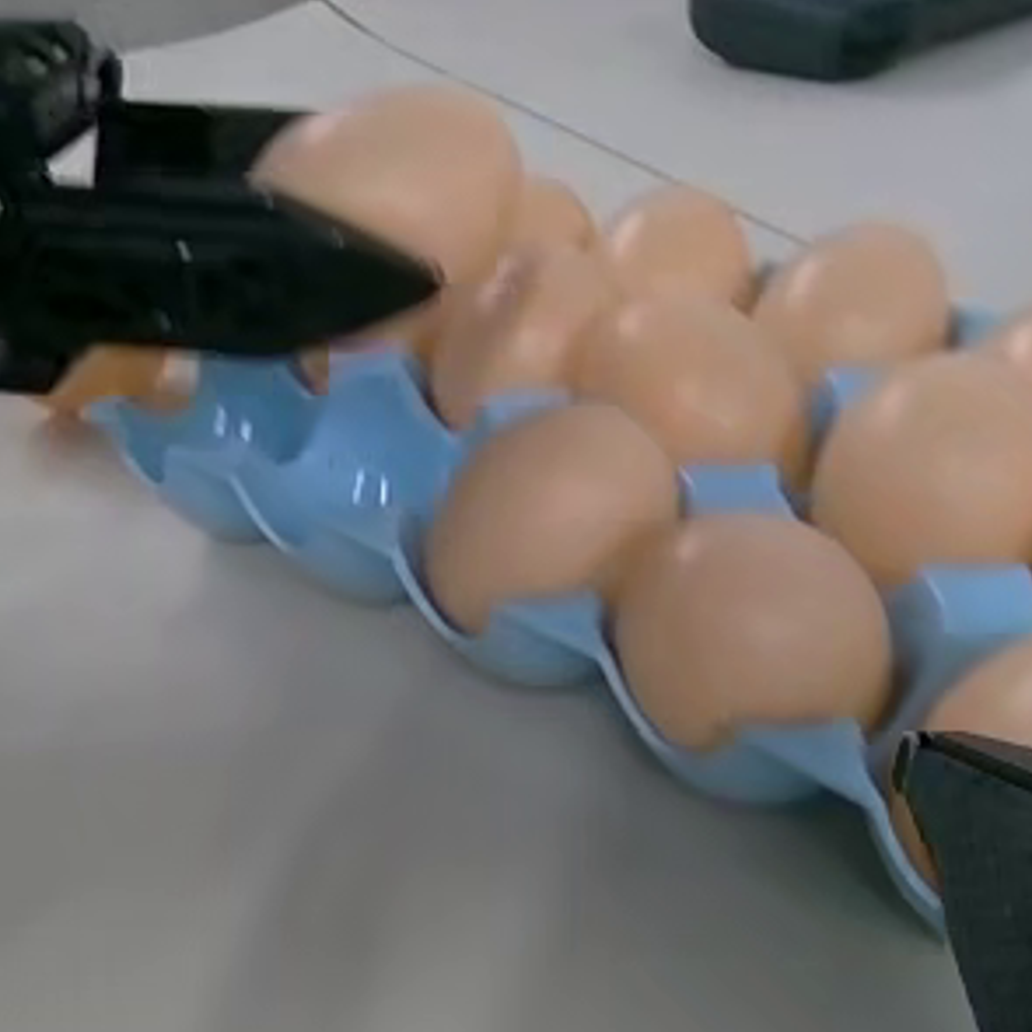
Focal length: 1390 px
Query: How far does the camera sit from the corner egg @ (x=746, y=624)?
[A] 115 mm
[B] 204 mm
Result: [B] 204 mm
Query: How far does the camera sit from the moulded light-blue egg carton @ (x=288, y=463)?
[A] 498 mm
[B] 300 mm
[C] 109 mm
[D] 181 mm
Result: [B] 300 mm
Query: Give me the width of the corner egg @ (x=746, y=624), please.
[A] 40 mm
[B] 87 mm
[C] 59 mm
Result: [A] 40 mm
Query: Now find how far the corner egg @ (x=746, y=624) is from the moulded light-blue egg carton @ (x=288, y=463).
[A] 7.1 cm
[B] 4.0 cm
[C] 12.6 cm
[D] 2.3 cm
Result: [C] 12.6 cm
